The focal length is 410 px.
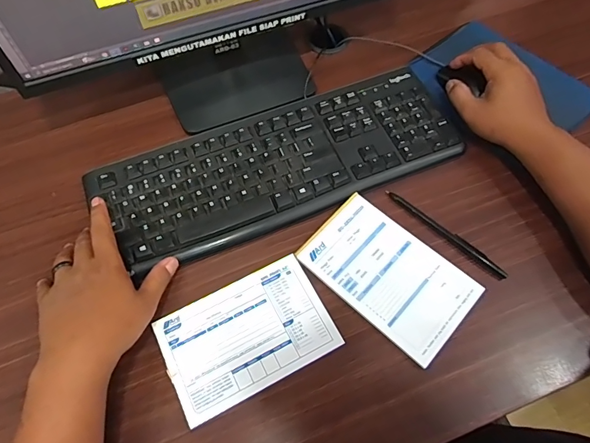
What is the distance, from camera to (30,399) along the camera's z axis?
1.000 ft

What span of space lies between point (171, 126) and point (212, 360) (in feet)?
0.996

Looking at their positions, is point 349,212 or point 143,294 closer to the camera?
point 143,294

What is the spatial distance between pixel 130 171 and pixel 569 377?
50.6 centimetres

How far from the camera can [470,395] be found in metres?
0.392

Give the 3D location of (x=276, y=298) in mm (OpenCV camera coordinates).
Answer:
(-20, 80, 424)

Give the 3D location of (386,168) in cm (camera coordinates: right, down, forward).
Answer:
(10.7, -6.2, 48.7)

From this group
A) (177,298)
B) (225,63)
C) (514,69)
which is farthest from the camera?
(225,63)

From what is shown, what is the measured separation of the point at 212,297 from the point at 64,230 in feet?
0.653

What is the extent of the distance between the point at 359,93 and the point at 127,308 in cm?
38.0

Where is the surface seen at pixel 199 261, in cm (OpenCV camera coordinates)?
(-10.4, 4.3, 43.9)

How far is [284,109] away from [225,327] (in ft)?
0.902

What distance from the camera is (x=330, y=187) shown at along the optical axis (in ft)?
1.540

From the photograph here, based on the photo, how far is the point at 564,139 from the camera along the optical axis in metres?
0.450

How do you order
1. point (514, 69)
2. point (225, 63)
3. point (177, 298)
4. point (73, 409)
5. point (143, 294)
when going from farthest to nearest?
point (225, 63) → point (514, 69) → point (177, 298) → point (143, 294) → point (73, 409)

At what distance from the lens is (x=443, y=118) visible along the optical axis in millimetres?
514

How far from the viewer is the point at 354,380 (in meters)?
0.389

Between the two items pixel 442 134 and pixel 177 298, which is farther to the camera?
pixel 442 134

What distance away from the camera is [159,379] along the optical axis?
386 mm

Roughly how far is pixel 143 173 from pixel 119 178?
0.029m

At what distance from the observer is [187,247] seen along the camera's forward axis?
439 millimetres

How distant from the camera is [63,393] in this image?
11.97 inches

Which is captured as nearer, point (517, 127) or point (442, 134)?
point (517, 127)
